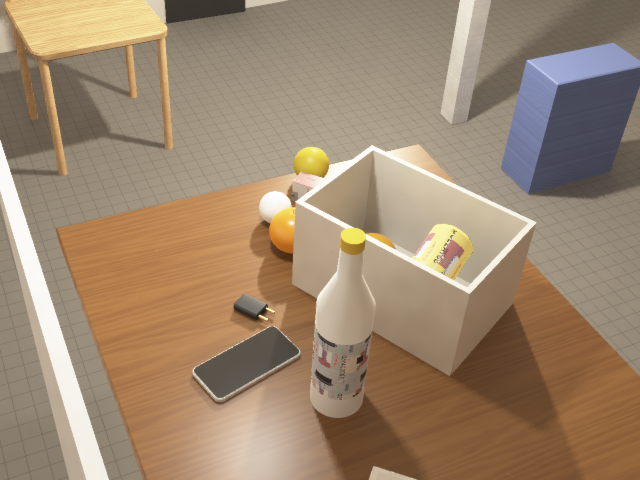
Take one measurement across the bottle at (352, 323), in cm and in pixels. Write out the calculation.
True size: about 7.3 cm
Edge pixels: (315, 319), (372, 326)
Size in the image = sqrt((372 - 315)^2 + (326 - 319)^2) = 57 px
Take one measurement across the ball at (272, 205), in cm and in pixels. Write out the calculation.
True size: about 5.4 cm
Edge pixels: (261, 214), (285, 195)
Size in the image = sqrt((285 - 261)^2 + (214 - 195)^2) = 31 px
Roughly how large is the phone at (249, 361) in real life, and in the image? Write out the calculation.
True size: about 14.9 cm
Edge pixels: (203, 387), (288, 339)
Size in the image = sqrt((288 - 203)^2 + (387 - 339)^2) = 98 px
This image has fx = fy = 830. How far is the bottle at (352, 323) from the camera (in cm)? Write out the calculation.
Depth = focal length * true size / size in the image = 830 * 7.3 / 57 = 106.3 cm
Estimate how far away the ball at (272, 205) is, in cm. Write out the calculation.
Depth = focal length * true size / size in the image = 830 * 5.4 / 31 = 144.6 cm
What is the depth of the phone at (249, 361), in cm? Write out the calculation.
Depth = focal length * true size / size in the image = 830 * 14.9 / 98 = 126.2 cm
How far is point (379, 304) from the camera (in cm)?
124.8
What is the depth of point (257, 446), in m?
1.119
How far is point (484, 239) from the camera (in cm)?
131.2
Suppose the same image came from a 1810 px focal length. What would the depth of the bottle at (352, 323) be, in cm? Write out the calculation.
Depth = focal length * true size / size in the image = 1810 * 7.3 / 57 = 231.8 cm
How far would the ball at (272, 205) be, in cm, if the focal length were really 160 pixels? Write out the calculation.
Depth = focal length * true size / size in the image = 160 * 5.4 / 31 = 27.9 cm
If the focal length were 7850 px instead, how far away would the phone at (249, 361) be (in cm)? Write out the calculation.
Depth = focal length * true size / size in the image = 7850 * 14.9 / 98 = 1193.5 cm
